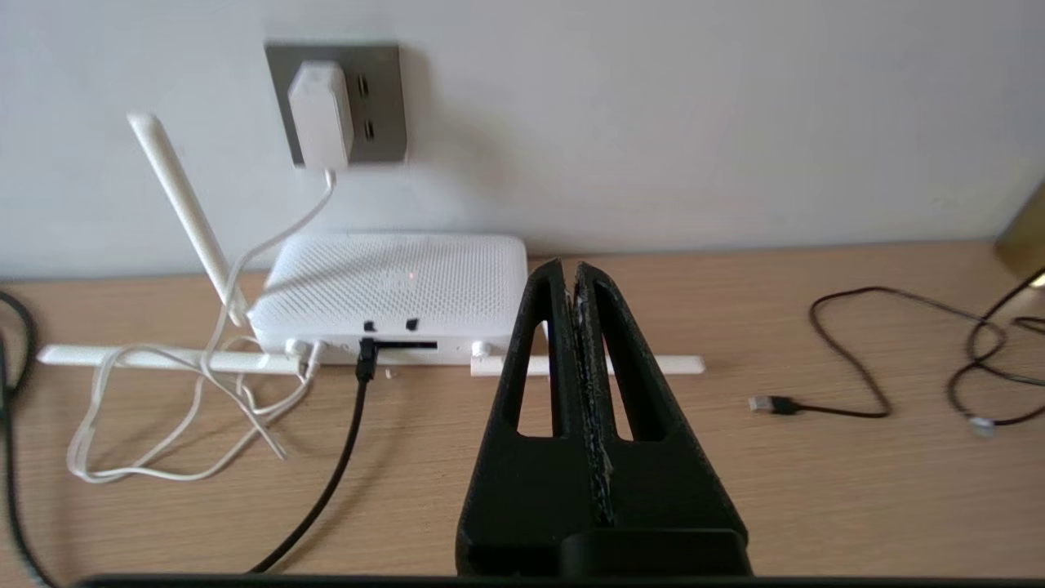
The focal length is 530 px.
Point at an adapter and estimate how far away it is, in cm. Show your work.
Pixel: (320, 114)
Opposite edges: (312, 61), (331, 171)
Apparent size = sqrt((331 - 312)**2 + (171 - 61)**2) = 112 px
Actual size ~ 7.5 cm
Depth = focal length * actual size / apparent size = 530 * 7.5 / 112 = 35.5 cm
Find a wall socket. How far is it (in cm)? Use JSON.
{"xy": [380, 102], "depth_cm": 38.7}
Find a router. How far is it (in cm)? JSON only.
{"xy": [392, 286], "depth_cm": 41.2}
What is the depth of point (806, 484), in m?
0.355
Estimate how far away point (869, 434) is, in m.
0.391
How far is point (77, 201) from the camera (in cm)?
40.0
